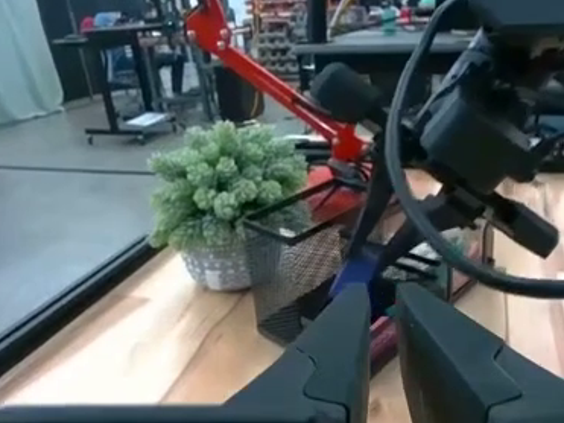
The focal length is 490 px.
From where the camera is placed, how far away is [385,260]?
32.8 centimetres

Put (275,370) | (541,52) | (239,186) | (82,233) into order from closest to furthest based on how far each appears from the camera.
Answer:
(275,370) < (541,52) < (239,186) < (82,233)

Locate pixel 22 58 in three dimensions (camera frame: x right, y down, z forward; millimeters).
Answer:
(-2021, -1199, 4098)

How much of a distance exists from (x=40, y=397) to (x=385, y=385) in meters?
0.220

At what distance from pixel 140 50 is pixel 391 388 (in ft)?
12.398

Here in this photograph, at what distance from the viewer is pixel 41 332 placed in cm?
39.6

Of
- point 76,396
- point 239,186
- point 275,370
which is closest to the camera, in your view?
point 275,370

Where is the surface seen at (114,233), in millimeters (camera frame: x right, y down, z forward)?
(-737, 99, 2296)

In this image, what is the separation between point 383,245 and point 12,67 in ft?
14.651

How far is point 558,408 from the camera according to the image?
5.2 centimetres

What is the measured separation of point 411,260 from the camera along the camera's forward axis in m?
0.378

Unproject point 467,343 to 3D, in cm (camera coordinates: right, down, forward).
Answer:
(2.8, 2.0, 7.2)

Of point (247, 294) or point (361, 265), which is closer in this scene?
point (361, 265)

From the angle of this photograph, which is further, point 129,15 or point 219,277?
point 129,15

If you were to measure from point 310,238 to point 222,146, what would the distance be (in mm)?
121

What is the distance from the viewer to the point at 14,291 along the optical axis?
77.33 inches

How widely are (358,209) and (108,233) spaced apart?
214.1cm

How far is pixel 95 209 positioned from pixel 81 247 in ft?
1.325

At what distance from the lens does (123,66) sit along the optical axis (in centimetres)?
391.0

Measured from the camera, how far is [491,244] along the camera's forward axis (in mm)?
408

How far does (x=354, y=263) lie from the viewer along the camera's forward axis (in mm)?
331

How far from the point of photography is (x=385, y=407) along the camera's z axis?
0.923 ft

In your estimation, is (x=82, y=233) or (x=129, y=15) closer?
(x=82, y=233)
